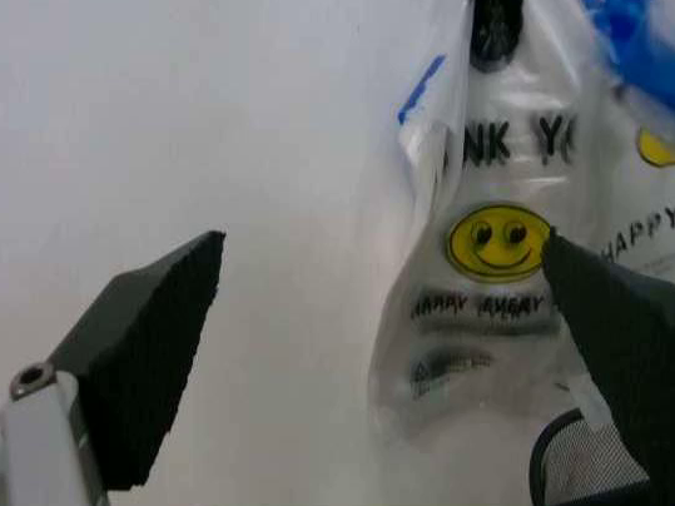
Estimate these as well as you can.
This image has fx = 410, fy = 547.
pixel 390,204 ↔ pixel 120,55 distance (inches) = 11.6
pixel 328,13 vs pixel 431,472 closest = pixel 328,13
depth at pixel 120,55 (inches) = 15.3
